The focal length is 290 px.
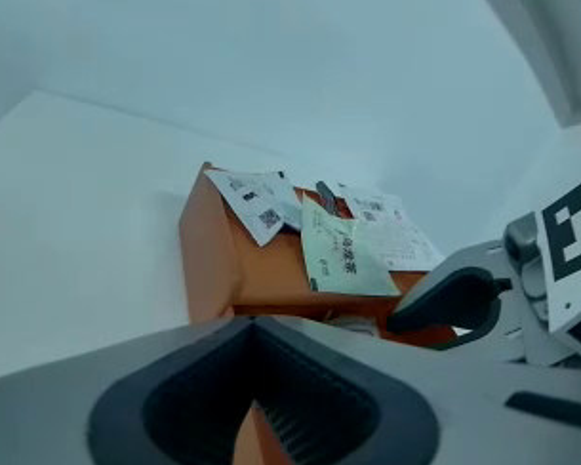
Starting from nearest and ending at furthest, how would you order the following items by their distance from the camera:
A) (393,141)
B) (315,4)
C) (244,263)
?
(244,263) < (315,4) < (393,141)

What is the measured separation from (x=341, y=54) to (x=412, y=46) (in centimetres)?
18.5

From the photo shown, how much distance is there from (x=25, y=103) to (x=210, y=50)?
0.999 feet

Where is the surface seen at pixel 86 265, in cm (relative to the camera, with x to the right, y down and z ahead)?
(-16.4, 3.3, 20.2)

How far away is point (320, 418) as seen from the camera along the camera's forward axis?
83 mm

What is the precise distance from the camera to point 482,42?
0.593 m

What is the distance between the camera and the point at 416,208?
952mm

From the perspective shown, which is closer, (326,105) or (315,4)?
(315,4)

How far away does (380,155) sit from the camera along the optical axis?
0.716 meters

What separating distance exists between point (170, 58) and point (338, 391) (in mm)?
490

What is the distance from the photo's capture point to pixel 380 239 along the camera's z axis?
29.8cm

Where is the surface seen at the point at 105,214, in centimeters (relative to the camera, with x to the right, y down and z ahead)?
(-18.0, -1.3, 24.7)

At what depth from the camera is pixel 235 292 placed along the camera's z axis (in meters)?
0.173

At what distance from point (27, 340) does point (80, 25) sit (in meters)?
0.434

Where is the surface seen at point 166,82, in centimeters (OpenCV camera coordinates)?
(-20.6, -24.8, 40.7)

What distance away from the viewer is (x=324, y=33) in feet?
1.471

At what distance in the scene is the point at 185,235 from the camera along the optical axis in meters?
0.263

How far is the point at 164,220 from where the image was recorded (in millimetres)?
290

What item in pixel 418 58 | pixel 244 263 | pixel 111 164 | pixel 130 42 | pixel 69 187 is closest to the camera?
pixel 244 263

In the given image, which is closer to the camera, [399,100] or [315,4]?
[315,4]

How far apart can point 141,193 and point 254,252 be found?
0.584ft

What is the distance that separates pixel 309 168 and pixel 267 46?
0.280 m

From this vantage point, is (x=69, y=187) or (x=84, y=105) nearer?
(x=69, y=187)
